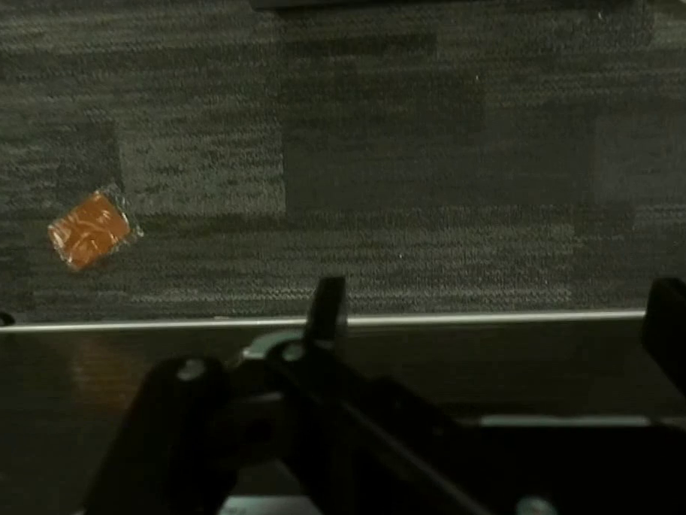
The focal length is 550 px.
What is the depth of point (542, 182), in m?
0.943
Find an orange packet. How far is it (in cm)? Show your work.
Pixel: (89, 231)
Edge pixels: (78, 203), (106, 255)
Size in pixels = sqrt((106 - 78)**2 + (255 - 203)**2) = 59 px
Actual size ~ 11.0 cm
Depth = focal length * actual size / size in pixels = 550 * 11.0 / 59 = 102.5 cm
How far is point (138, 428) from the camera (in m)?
0.090
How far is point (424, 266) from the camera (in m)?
0.972
